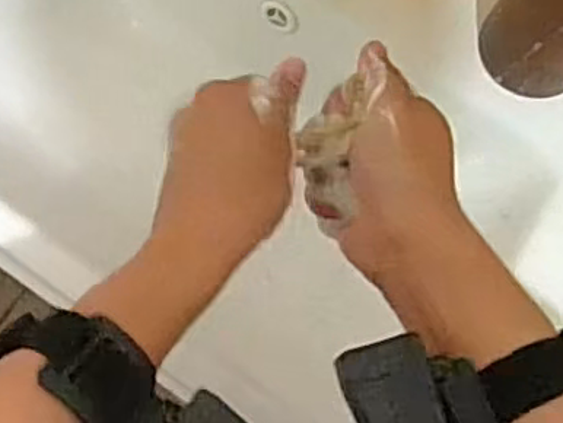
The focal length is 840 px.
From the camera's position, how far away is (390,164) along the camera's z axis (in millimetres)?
358

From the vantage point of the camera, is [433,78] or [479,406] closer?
[479,406]

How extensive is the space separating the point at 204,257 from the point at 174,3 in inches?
10.53

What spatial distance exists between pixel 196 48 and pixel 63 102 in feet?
0.324

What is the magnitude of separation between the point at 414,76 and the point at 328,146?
0.171 m

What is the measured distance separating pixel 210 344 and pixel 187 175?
29.0 cm

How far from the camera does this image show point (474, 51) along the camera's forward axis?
0.522 meters

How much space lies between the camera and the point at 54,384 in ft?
0.983

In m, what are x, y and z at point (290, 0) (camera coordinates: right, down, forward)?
(0.006, -0.138, 0.541)

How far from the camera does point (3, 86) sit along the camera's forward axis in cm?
54.5

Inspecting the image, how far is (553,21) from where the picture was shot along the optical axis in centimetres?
42.3

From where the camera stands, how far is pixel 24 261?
479mm

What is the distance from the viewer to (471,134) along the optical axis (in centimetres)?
52.9

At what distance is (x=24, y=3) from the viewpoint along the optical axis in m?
0.541

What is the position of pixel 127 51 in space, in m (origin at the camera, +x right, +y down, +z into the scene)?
(-0.107, -0.110, 0.566)

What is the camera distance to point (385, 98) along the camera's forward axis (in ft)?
1.229

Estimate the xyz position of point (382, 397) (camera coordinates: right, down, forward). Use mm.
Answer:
(35, 64, 310)

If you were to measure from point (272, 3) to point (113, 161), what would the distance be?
15.3 cm

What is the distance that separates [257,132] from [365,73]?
0.062 meters
